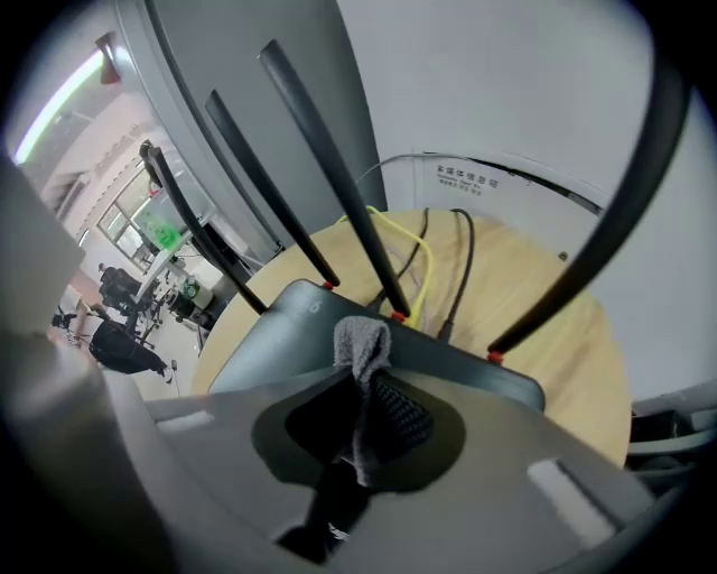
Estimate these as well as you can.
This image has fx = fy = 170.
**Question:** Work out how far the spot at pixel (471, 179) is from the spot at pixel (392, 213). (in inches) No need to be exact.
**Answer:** 6 inches.

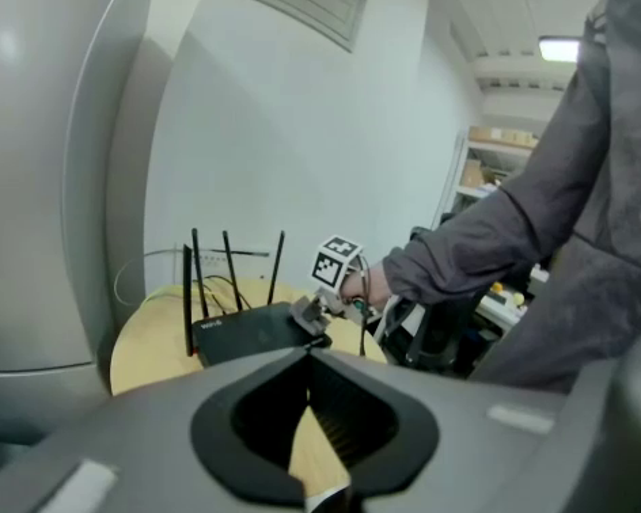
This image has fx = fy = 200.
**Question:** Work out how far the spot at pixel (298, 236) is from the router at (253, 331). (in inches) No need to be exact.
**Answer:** 16 inches.

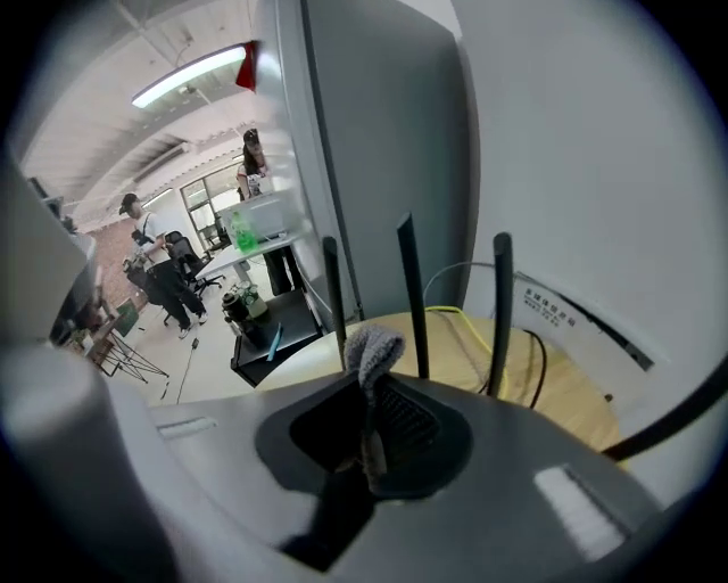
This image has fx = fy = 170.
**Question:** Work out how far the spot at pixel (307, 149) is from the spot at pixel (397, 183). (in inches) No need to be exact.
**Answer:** 8 inches.

